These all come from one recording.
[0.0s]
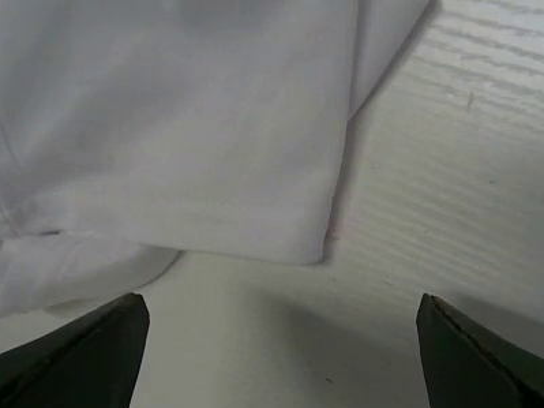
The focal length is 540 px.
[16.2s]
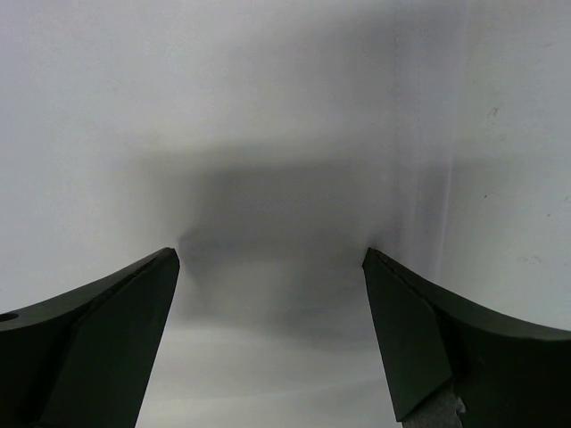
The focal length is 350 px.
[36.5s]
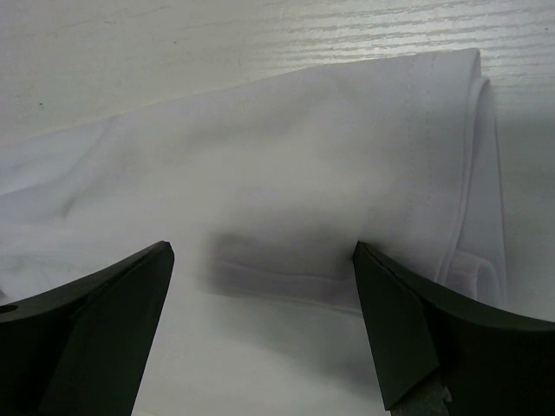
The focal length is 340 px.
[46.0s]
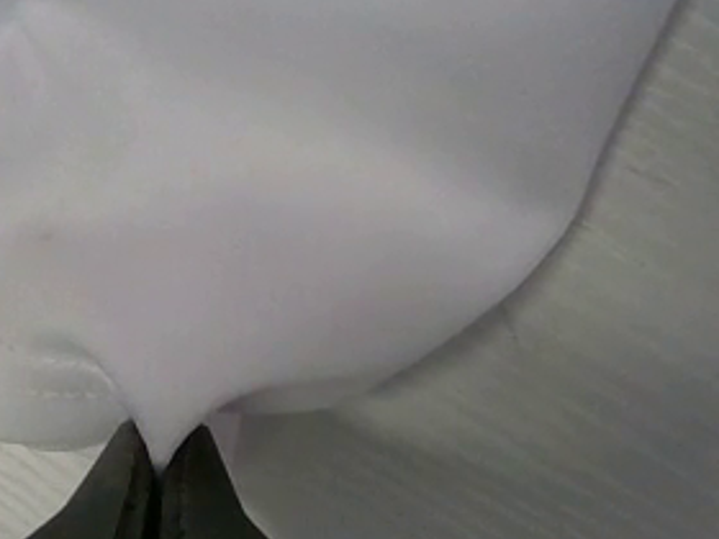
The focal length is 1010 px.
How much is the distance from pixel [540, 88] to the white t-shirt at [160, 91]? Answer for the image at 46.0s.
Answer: about 54mm
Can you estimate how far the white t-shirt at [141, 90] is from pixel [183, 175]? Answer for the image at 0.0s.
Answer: about 33mm
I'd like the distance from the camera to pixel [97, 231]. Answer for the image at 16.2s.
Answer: about 153mm
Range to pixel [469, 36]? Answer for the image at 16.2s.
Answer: about 107mm
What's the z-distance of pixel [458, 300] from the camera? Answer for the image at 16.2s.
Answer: about 92mm
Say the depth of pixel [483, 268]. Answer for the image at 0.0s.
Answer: about 157mm
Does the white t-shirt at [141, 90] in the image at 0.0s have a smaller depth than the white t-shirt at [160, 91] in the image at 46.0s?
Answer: nope
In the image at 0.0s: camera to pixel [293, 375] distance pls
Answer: about 196mm
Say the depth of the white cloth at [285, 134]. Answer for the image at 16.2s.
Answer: about 126mm
